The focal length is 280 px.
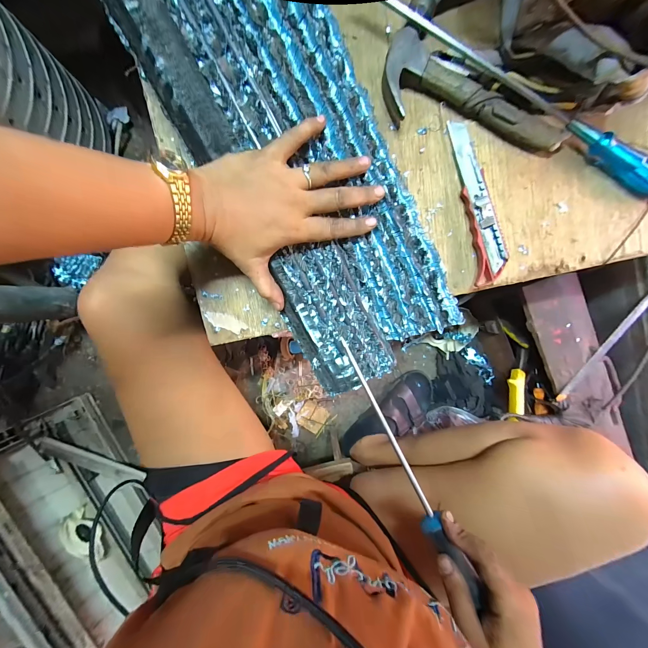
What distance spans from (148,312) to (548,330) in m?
0.627

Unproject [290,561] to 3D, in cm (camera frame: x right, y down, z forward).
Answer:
(-2.3, 15.9, 18.7)

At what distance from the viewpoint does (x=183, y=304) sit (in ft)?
1.243

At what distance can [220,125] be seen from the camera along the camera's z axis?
0.242m

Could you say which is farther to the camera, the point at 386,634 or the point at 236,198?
the point at 236,198

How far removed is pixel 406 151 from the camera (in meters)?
0.302

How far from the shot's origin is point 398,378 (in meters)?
0.651

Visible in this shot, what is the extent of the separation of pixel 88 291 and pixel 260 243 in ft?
0.788

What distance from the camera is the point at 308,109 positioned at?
0.820ft

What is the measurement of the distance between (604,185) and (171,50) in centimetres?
45.4

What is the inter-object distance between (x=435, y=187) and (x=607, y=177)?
0.193 m

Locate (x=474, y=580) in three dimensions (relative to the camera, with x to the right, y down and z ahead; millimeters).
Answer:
(136, 231, 251)

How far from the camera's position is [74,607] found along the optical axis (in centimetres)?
61.1

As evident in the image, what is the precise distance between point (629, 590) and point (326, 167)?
30.74 inches

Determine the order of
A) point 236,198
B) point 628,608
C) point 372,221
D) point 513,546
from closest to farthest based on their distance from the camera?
point 236,198 < point 372,221 < point 513,546 < point 628,608

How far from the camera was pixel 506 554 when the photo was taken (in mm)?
303

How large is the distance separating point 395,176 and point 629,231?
0.287m

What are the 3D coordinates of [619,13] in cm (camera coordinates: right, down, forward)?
(26.1, -27.4, 24.6)

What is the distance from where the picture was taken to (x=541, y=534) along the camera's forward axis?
0.293 m

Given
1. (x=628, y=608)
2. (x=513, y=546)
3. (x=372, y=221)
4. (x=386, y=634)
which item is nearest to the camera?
(x=386, y=634)

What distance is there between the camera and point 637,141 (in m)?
0.304

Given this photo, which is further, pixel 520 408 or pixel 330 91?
pixel 520 408

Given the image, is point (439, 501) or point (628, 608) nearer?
point (439, 501)
